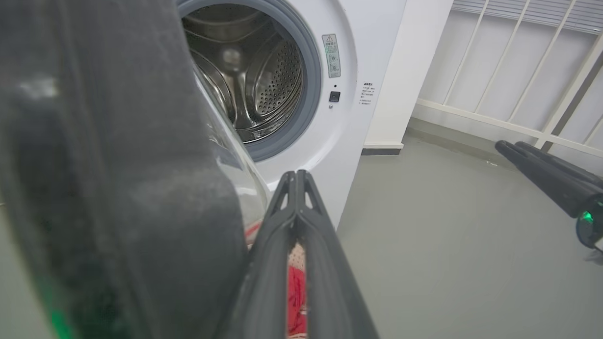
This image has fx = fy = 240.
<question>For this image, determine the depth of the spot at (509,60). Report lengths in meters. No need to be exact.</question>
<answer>1.3 meters.</answer>
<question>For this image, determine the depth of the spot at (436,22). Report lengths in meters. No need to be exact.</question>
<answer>1.1 meters.</answer>
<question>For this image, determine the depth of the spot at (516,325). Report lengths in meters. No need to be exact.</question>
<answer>0.6 meters.</answer>
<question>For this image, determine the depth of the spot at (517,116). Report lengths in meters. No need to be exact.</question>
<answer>1.4 meters.</answer>
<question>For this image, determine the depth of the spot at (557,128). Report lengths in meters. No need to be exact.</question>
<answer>1.4 meters.</answer>
